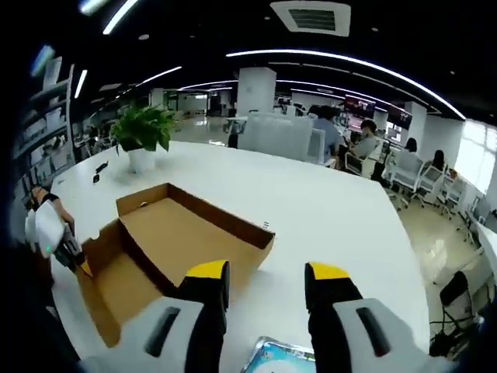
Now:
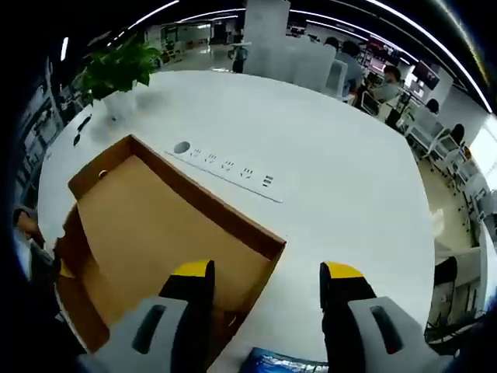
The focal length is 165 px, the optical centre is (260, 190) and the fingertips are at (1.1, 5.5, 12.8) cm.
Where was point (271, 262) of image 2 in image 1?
[263, 251]
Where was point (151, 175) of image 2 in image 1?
[185, 211]
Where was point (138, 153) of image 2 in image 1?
[173, 196]
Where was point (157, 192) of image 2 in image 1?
[193, 220]
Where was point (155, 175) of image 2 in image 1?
[189, 211]
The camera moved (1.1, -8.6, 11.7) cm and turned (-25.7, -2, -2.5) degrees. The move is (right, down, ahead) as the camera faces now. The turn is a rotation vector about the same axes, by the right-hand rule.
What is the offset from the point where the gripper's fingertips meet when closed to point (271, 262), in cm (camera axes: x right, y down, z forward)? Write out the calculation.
Match in image 1: (263, 251)
Lens distortion: small
With the camera's turn undone = (263, 251) rotated by (25.7, 2, 2.5) degrees = (268, 175)
Parallax in y = 175 − 262 = -87 px
Pixels from centre = 175 − 190 = -15 px
Depth = (focal length × move down − pixels from centre × move ahead) / parallax = (165 × (-8.6) − (-15) × 11.7) / (-87) = (-1419 − (-175.5)) / (-87) = -1243.5 / (-87) = 14.3 cm
Right of the camera ≈ 1.1 cm
Down from the camera ≈ 6.8 cm
Offset = (right, down, depth) − fingertips = (1.1, 6.8, 14.3) − (1.1, 5.5, 12.8) = (0.0, 1.3, 1.5) cm
Between the fingers? no
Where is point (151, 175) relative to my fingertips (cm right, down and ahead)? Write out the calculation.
Match in image 1: (185, 211)
Lens distortion: too large to triangulate
Depth ≈ 19.9 cm
Right of the camera ≈ -15.7 cm
Down from the camera ≈ -2.2 cm
Offset = (right, down, depth) − fingertips = (-15.7, -2.2, 19.9) − (1.1, 5.5, 12.8) = (-16.8, -7.7, 7.1) cm
Between the fingers? no
